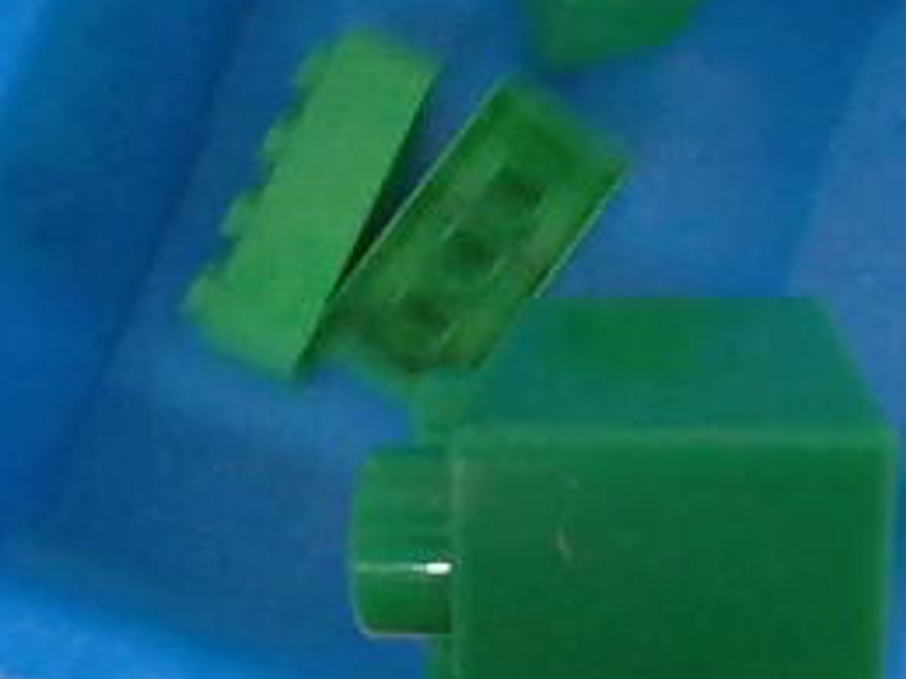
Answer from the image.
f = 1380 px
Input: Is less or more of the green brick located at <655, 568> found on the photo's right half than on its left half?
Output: More
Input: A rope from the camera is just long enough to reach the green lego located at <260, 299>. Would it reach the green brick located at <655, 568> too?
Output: Yes
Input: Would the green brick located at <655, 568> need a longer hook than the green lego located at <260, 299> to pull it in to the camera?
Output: No
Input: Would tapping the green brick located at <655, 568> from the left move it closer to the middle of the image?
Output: No
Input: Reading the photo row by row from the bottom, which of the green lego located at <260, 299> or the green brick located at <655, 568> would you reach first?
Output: The green brick
